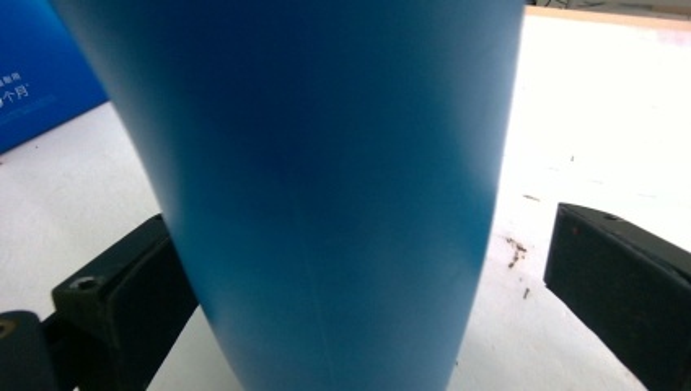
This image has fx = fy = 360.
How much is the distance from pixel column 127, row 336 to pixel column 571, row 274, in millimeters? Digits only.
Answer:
95
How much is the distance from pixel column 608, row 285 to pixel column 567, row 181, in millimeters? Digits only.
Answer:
112
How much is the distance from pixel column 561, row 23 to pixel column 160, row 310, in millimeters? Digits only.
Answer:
358
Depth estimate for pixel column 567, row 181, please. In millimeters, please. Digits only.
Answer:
170
